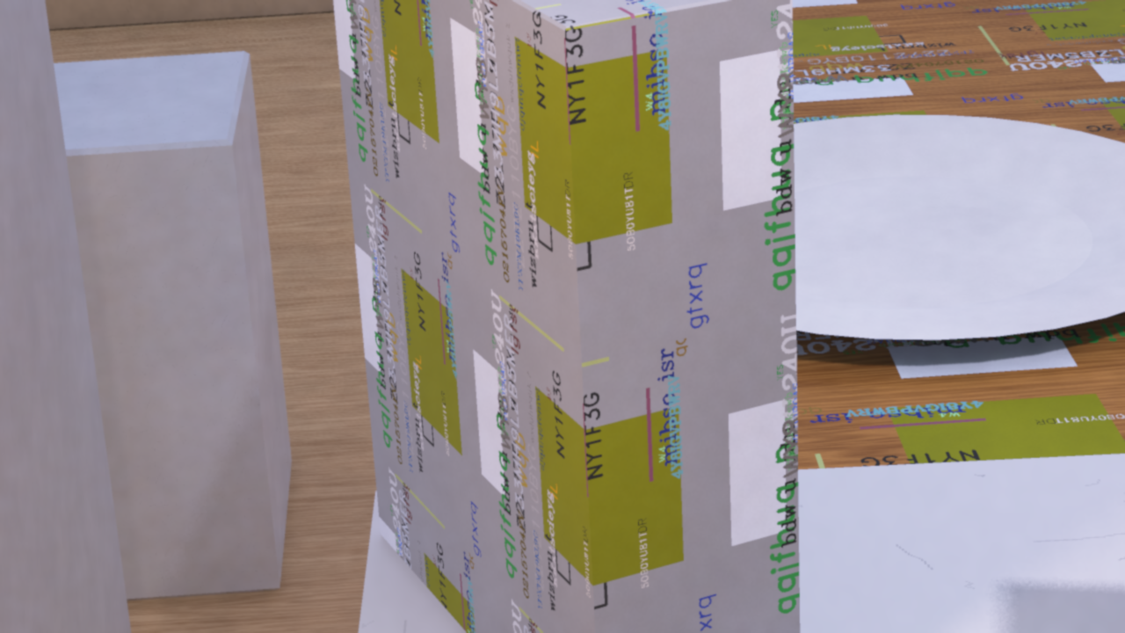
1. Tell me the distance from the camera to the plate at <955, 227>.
roughly 1.086 m
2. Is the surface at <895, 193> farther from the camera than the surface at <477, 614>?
yep
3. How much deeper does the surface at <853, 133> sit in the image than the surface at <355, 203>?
roughly 0.378 m
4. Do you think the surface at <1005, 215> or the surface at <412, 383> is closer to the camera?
the surface at <412, 383>
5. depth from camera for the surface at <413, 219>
roughly 0.753 m
